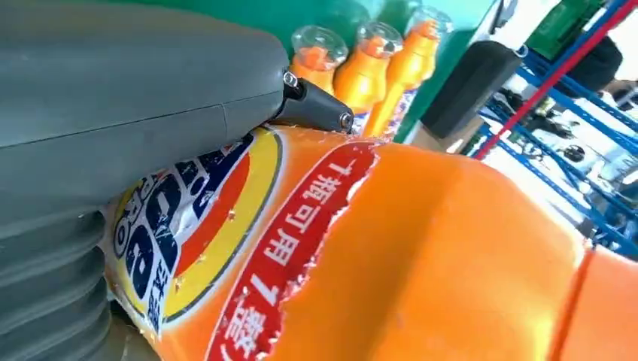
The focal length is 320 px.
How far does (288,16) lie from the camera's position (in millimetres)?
385

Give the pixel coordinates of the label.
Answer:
(195, 226)
